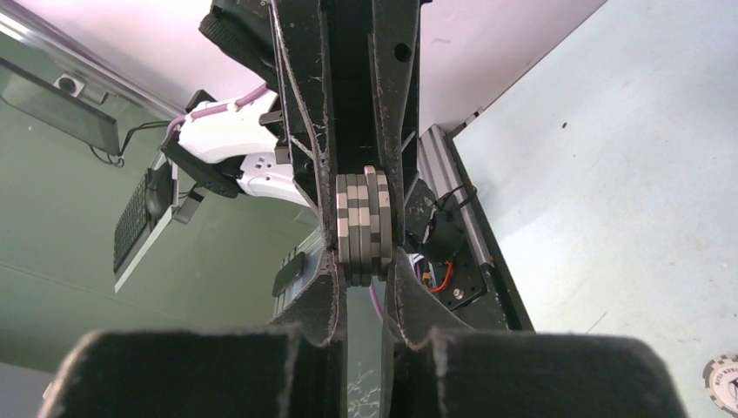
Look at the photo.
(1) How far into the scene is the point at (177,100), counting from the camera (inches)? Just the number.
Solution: 25.9
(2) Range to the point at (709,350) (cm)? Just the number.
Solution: 29.2
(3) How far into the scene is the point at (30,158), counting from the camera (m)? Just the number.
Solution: 0.801
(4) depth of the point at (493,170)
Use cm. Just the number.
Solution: 58.2
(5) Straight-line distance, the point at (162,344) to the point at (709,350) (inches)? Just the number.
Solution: 15.6
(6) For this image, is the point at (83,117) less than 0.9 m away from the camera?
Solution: Yes
